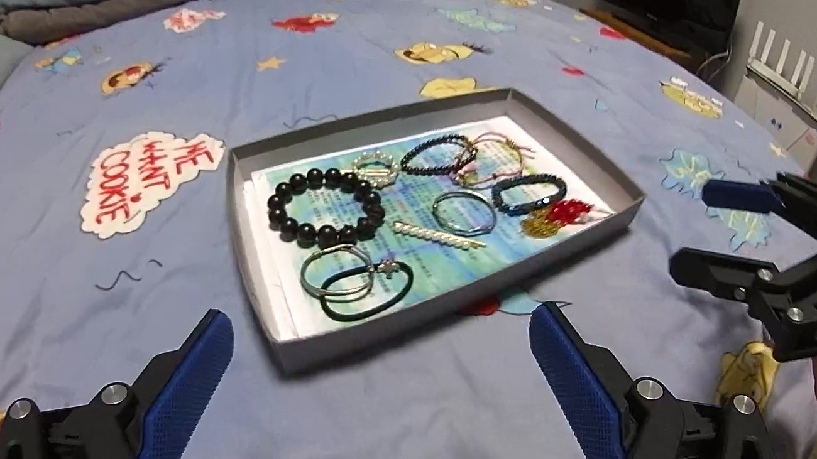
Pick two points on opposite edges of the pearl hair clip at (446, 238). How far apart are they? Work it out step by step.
Actual size ≈ 6.8 cm
Edge pixels: (390, 225), (482, 247)
Size in pixels = √((482 - 390)² + (247 - 225)²) = 95 px
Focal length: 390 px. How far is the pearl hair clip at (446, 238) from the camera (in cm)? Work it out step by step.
Distance from the camera = focal length × actual size / size in pixels = 390 × 6.8 / 95 = 27.9 cm
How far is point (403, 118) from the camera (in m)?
0.354
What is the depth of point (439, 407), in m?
0.182
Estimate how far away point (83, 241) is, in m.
0.251
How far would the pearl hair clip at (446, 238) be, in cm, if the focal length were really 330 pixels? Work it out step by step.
Distance from the camera = focal length × actual size / size in pixels = 330 × 6.8 / 95 = 23.6 cm
